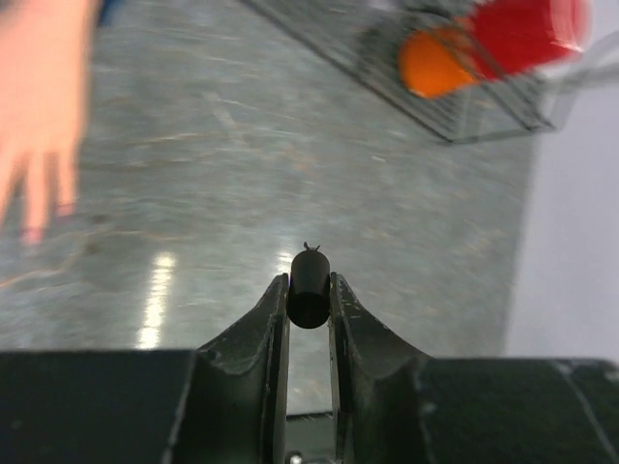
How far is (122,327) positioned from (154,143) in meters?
0.171

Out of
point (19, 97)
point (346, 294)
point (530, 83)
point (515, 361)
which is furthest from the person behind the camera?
point (530, 83)

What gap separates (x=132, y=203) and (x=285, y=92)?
21.0 cm

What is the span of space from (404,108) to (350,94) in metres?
0.110

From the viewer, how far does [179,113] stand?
0.361 metres

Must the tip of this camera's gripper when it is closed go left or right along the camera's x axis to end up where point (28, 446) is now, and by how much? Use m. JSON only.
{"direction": "left", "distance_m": 0.021}

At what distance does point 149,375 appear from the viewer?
0.109ft

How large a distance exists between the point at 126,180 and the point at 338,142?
26.0cm

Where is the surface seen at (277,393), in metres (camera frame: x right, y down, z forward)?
(-0.008, 0.033, 0.077)

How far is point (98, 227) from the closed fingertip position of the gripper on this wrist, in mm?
257

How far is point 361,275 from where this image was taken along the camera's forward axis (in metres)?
0.532

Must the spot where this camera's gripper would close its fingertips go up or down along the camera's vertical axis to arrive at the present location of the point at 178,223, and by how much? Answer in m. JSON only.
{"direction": "up", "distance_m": 0.028}

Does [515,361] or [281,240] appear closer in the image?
[515,361]

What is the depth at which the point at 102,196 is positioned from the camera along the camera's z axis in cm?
32.5

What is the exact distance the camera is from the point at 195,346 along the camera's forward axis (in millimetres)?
387

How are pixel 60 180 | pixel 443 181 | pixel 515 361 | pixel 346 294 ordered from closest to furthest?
pixel 515 361 → pixel 346 294 → pixel 60 180 → pixel 443 181

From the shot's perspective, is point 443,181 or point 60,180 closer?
point 60,180

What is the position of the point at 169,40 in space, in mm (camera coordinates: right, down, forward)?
(-136, -181, 350)

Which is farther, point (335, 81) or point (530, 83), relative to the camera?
point (530, 83)

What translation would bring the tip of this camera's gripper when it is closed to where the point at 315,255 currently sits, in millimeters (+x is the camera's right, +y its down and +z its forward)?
(2, -10, 1)

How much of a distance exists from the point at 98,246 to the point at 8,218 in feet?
0.214

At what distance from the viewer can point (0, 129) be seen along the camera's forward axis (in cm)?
25.3

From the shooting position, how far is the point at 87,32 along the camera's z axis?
28.5cm

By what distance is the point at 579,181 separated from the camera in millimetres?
807

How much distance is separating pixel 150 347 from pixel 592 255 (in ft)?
2.719

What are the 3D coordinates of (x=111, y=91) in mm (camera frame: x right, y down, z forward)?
(-176, -123, 324)

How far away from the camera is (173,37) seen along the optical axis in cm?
35.3
